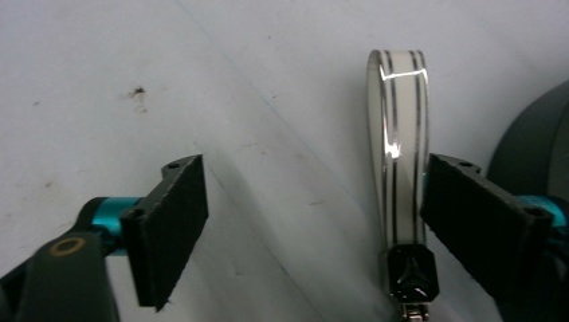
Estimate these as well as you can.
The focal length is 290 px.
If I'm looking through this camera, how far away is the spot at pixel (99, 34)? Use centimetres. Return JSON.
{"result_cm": 13.3}
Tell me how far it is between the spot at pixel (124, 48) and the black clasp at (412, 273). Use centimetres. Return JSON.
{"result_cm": 14.7}
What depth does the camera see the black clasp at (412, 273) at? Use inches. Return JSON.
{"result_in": 3.6}
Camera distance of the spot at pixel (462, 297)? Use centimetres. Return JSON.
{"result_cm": 9.9}
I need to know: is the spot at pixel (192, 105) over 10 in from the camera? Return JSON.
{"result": false}
